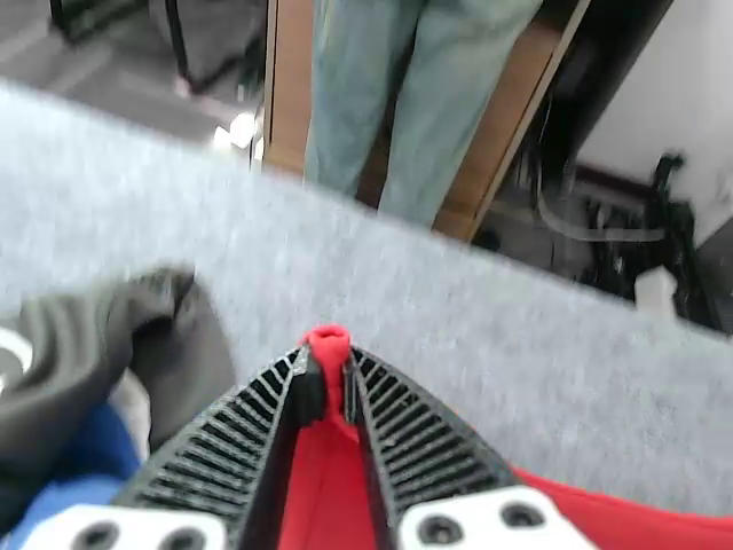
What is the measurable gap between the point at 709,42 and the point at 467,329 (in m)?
1.450

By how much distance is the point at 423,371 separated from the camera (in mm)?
311

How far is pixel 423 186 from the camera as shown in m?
0.948

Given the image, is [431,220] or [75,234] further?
[431,220]

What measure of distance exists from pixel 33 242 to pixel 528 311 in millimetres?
317

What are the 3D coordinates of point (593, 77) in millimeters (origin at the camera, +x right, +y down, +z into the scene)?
(742, -597, 1623)

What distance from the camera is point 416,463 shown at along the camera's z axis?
0.287ft

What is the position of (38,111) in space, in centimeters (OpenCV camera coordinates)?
(-23.2, -11.6, 38.4)

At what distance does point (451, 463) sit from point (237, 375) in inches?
8.58

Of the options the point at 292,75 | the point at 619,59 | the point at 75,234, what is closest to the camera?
the point at 75,234

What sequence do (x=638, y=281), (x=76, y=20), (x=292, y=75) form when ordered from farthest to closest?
1. (x=76, y=20)
2. (x=638, y=281)
3. (x=292, y=75)

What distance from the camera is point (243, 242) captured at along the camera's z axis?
346 mm

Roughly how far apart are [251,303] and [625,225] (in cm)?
166.8

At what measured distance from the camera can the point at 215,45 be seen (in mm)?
1817

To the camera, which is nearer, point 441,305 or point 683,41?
point 441,305

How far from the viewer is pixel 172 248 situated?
1.091 feet

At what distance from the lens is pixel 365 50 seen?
2.600ft

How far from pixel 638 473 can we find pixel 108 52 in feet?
6.125

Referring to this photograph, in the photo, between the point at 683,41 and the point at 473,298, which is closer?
the point at 473,298

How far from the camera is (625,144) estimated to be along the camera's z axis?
1608 millimetres

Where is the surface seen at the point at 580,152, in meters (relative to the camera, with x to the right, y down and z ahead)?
(0.725, -0.377, 1.684)

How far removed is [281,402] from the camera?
106mm

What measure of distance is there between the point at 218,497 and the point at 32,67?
1.874 metres
